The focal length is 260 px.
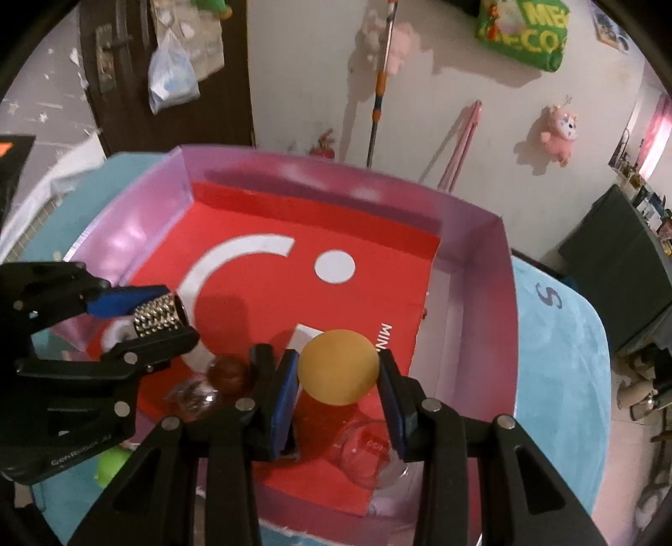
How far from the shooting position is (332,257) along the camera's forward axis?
21.2cm

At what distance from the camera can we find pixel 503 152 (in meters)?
0.811

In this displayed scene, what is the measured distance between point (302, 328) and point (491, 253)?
0.151 m

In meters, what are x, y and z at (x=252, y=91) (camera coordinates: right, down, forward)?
(-0.432, -1.026, 0.971)

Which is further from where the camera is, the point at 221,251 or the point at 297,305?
the point at 221,251

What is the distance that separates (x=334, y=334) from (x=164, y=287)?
11.6 centimetres

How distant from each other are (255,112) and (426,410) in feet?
4.883

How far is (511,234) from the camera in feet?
3.651

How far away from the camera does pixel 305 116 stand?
1.036m

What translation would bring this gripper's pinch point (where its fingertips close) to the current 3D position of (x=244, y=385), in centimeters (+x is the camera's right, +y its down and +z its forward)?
(-5.6, 2.0, 1.2)

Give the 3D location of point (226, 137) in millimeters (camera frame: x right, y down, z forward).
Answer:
(-544, -760, 1018)

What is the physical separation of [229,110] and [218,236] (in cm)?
115.4

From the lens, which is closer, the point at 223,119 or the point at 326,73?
the point at 326,73

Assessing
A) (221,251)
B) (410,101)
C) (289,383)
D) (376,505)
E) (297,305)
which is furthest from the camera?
(410,101)

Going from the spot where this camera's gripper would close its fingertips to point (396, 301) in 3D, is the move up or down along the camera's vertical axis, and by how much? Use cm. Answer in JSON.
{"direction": "up", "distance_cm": 2.9}

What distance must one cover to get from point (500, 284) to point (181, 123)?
113.6cm

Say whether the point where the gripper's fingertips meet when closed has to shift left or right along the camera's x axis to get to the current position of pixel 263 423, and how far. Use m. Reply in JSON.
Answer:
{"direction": "left", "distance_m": 0.024}

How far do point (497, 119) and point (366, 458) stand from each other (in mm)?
1167

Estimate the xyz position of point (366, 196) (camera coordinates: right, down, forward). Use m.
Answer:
(0.024, -0.076, 0.196)

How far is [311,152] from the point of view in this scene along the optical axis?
113.2 centimetres

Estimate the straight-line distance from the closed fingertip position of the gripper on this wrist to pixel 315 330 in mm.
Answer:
54

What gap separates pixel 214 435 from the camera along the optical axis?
0.059 m

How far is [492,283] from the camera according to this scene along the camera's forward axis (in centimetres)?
15.5

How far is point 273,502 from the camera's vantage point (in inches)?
4.47

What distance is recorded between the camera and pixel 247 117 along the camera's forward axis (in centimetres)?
107.4

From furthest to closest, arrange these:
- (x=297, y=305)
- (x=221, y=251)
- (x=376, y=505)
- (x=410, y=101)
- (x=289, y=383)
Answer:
(x=410, y=101), (x=221, y=251), (x=297, y=305), (x=376, y=505), (x=289, y=383)
